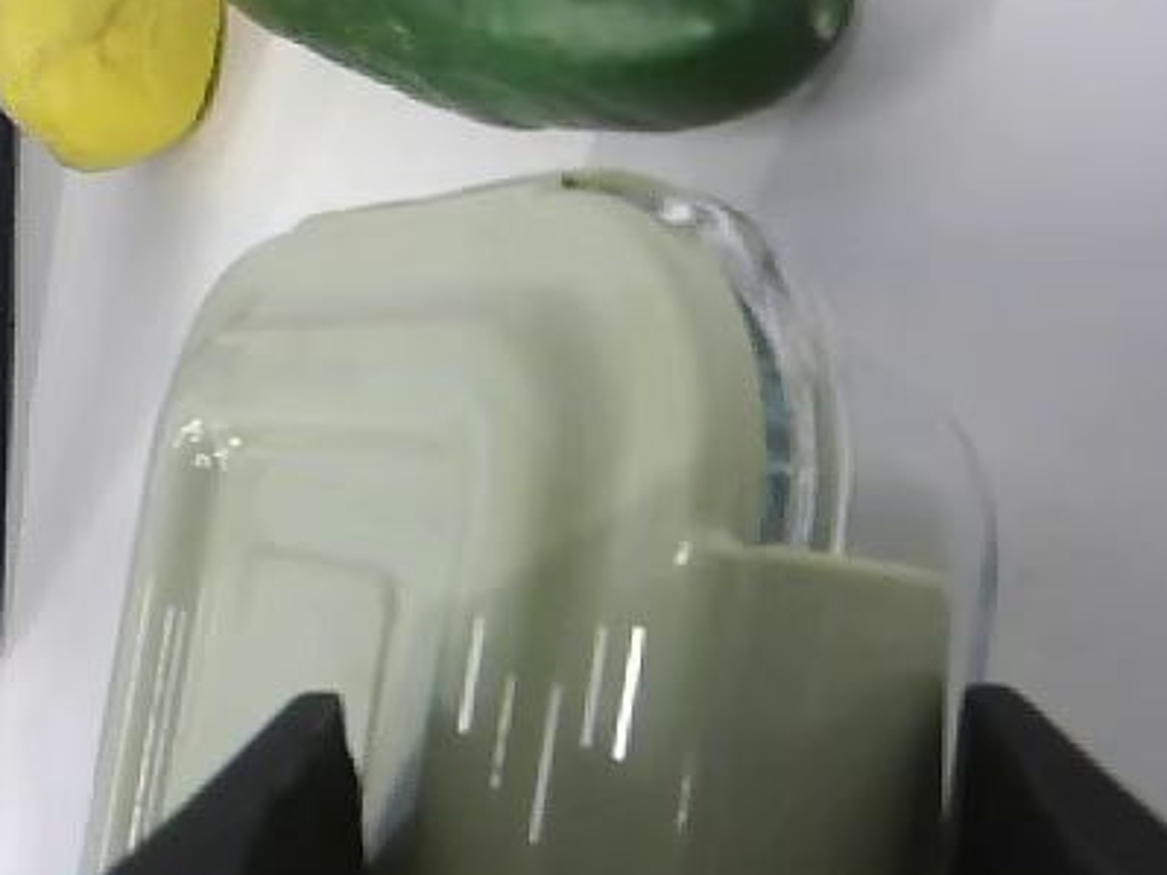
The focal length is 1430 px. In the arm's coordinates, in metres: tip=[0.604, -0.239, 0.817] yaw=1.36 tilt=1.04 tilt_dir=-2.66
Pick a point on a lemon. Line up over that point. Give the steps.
Lemon: pixel (100, 13)
Where the gripper would land: (641, 788)
Gap right in the image ~ -0.175 m
Gap up in the image ~ 0.172 m
Image right, in the arm's axes = (cos(yaw), sin(yaw)) = (cos(1.36), sin(1.36)) = (0.209, 0.978)
Image up, in the arm's axes = (-sin(yaw), cos(yaw)) = (-0.978, 0.209)
Move = gap right * image right + gap up * image up = -0.175 * (0.209, 0.978) + 0.172 * (-0.978, 0.209) = (-0.205, -0.135) m
Target = tip + move = (0.604, -0.239) + (-0.205, -0.135) = (0.399, -0.374) m
Length of the move = sqrt((-0.205)**2 + (-0.135)**2) = 0.245 m
Already lined up (within 0.02 m)? 0.245 >= 0.02, so no
